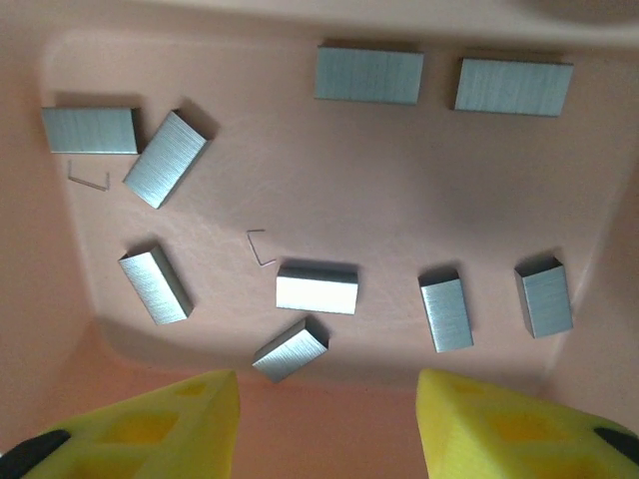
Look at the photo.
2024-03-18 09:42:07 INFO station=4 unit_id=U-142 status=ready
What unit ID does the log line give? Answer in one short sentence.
The unit ID in the log line is U-142.
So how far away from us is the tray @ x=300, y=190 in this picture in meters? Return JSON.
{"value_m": 0.114}
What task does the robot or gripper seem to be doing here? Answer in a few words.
Picking staples from a bin
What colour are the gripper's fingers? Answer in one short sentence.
The gripper's fingers are yellow.
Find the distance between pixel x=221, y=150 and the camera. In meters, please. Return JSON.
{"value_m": 0.111}
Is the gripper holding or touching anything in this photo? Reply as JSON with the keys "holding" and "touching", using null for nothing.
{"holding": null, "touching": null}
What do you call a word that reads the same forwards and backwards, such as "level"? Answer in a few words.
A palindrome
